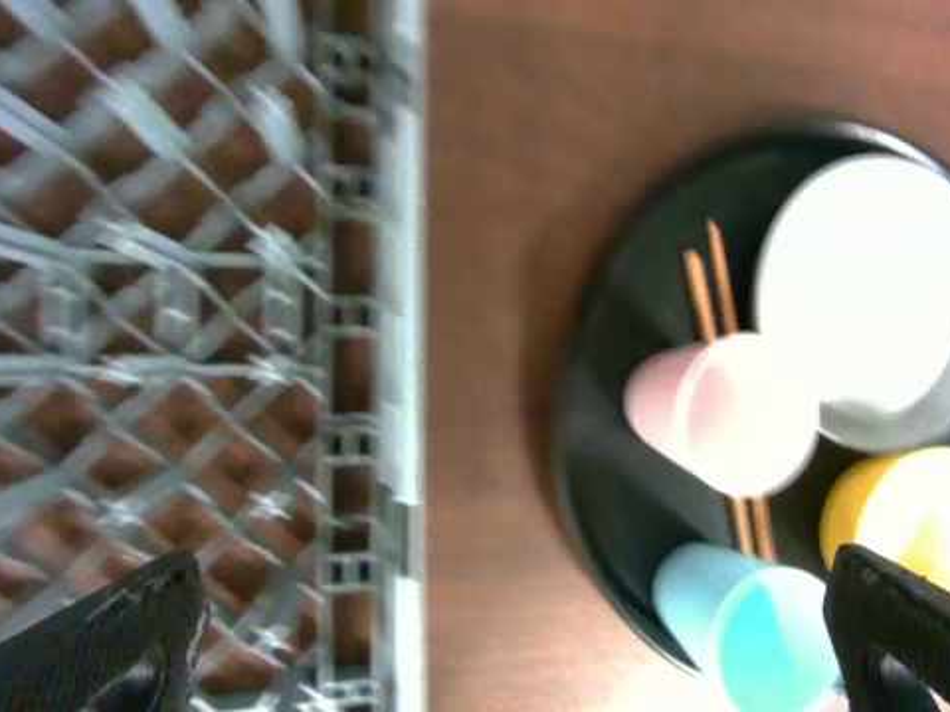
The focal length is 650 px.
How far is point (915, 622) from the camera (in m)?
0.07
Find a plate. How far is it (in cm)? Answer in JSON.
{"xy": [640, 507], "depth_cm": 38.9}
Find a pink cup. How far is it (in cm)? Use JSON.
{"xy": [719, 396], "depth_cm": 31.1}
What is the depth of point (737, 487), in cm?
30.8
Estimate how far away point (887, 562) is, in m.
0.08
